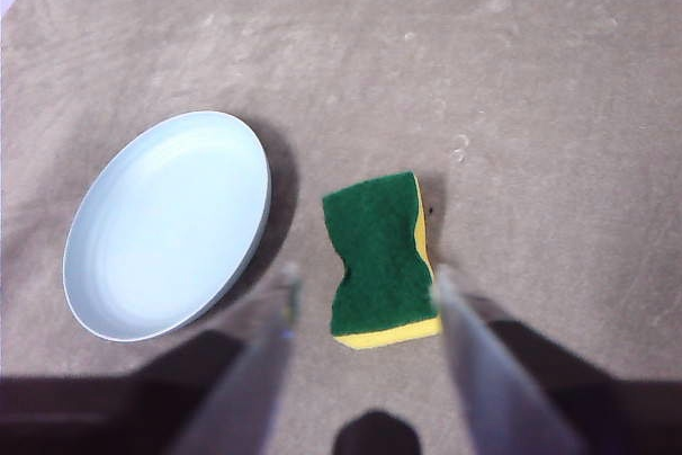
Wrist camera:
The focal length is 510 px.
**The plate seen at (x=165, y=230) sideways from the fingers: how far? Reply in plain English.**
I'd say 0.170 meters left.

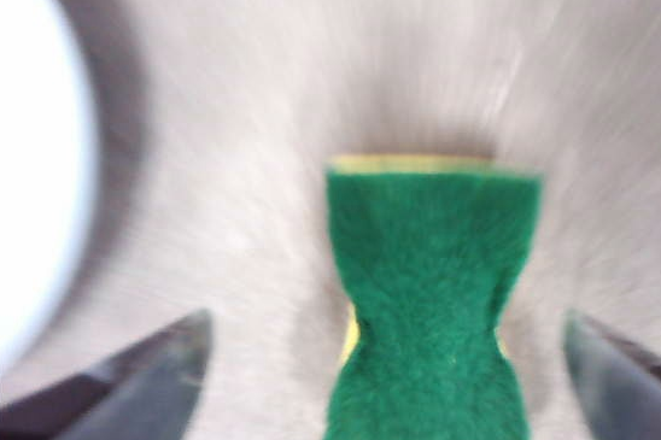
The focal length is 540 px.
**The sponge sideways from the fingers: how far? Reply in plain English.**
I'd say 0.013 meters right.

